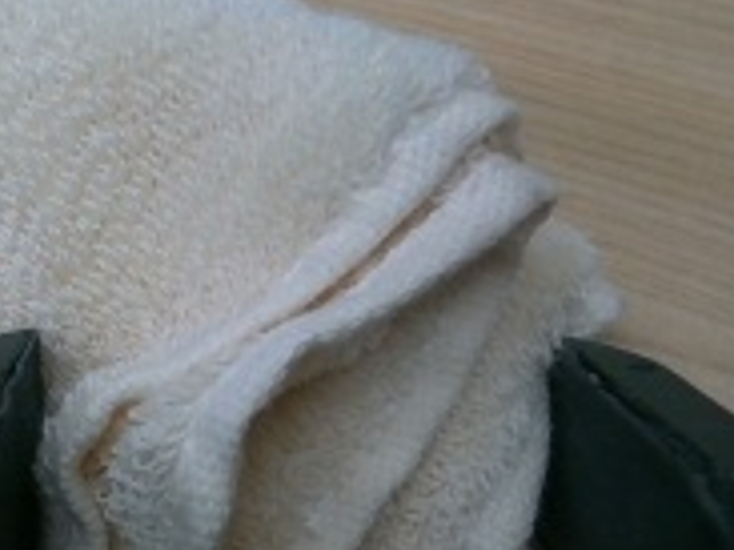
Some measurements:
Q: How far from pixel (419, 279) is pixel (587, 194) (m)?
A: 0.056 m
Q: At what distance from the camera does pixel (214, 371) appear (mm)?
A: 78 mm
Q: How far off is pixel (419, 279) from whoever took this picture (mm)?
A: 82 mm
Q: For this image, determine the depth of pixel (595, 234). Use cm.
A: 12.8 cm
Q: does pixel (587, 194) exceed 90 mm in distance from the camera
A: yes
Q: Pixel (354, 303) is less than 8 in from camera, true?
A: yes
